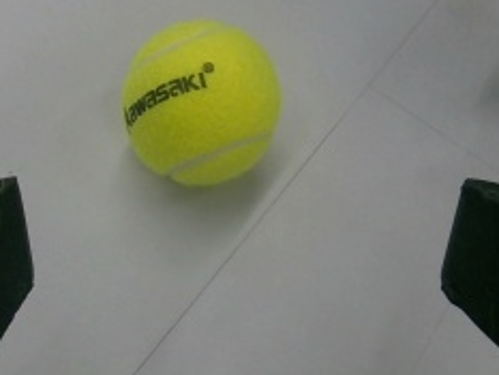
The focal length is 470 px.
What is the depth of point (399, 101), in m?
0.26
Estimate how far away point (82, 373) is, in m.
0.18
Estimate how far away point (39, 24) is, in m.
0.25
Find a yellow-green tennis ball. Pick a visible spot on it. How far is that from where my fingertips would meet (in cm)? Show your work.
Where the fingertips would meet: pixel (228, 220), depth: about 10.8 cm
Yellow-green tennis ball: pixel (202, 86), depth: about 16.7 cm
Forward = object depth - fingertip depth = 16.7 - 10.8 = 5.9 cm
Right of the fingertips: about -0.7 cm
Down from the fingertips: about -5.0 cm
Distance = sqrt(forward^2 + right^2 + down^2) = sqrt(5.9^2 + (-0.7)^2 + (-5.0)^2) = 7.8 cm
